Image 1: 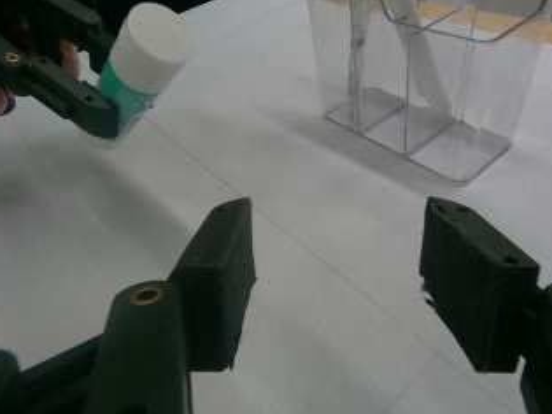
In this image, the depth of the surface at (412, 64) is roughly 0.195 metres.
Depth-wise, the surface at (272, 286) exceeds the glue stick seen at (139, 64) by 0.043 metres.
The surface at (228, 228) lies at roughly 0.086 metres from the camera.
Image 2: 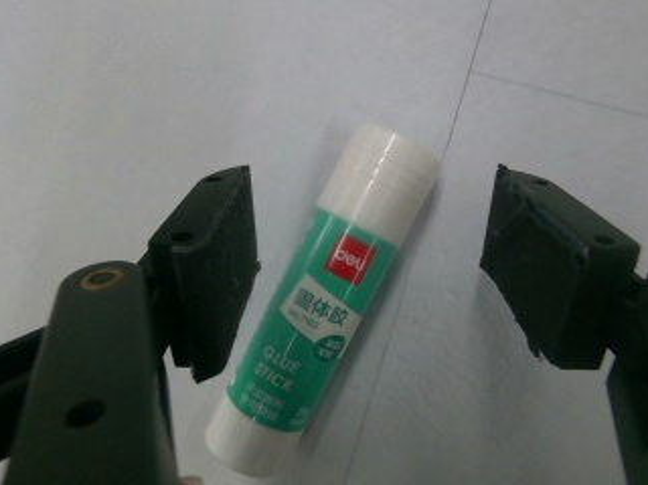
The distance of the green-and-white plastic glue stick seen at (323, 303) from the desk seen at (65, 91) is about 0.112 metres.
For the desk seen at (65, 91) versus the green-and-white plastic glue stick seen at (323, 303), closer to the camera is the green-and-white plastic glue stick.
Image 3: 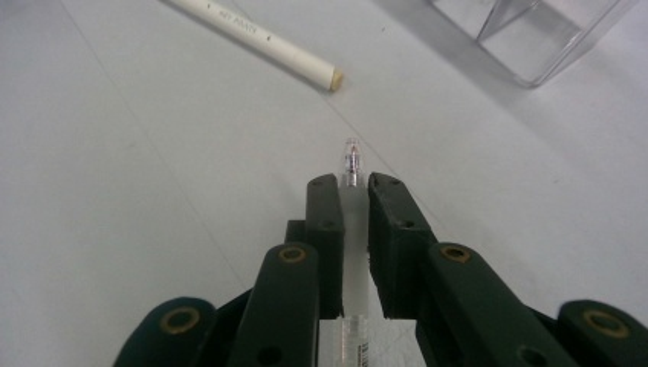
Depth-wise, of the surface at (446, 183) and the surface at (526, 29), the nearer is the surface at (446, 183).
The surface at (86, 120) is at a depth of 0.190 metres.
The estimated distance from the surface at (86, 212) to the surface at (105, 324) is 0.058 metres.
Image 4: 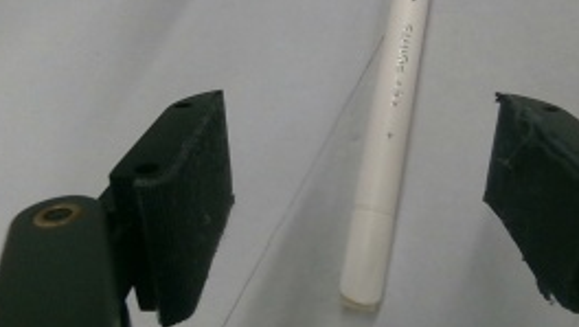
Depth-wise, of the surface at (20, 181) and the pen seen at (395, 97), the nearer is the pen seen at (395, 97).
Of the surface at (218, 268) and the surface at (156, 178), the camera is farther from the surface at (218, 268).
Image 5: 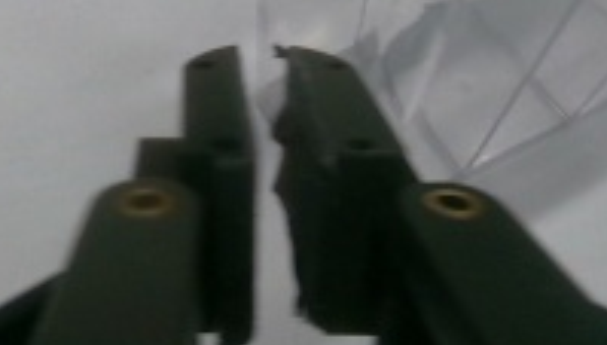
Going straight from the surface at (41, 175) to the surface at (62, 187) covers 0.008 metres.
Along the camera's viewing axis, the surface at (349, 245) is 0.088 metres out.
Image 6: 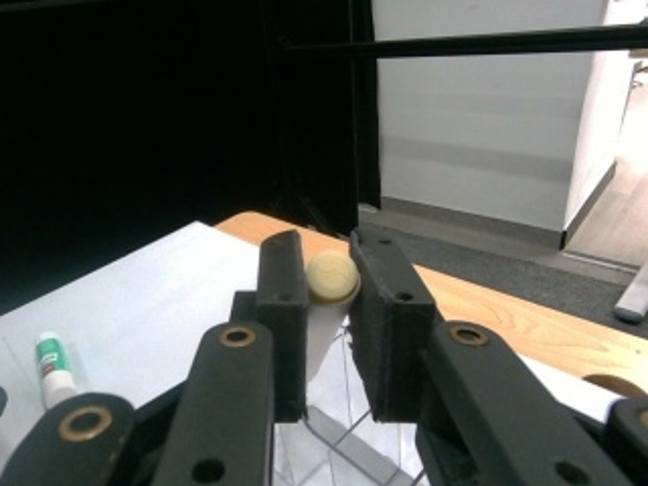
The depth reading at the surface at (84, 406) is 0.054 metres.
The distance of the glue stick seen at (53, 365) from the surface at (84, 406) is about 0.399 metres.
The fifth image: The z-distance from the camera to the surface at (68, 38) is 0.224 metres.
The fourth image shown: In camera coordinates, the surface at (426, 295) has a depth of 0.140 metres.
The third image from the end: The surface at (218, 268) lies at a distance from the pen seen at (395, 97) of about 0.077 metres.
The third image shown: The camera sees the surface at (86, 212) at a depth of 0.170 metres.
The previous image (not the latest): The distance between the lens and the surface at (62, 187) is 0.196 metres.
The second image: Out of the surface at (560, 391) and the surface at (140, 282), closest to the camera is the surface at (140, 282).
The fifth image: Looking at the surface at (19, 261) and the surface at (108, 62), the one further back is the surface at (108, 62).
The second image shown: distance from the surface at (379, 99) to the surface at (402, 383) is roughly 0.085 metres
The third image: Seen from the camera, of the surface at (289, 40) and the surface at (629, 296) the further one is the surface at (289, 40).
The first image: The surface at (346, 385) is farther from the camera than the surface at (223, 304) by 0.080 metres.
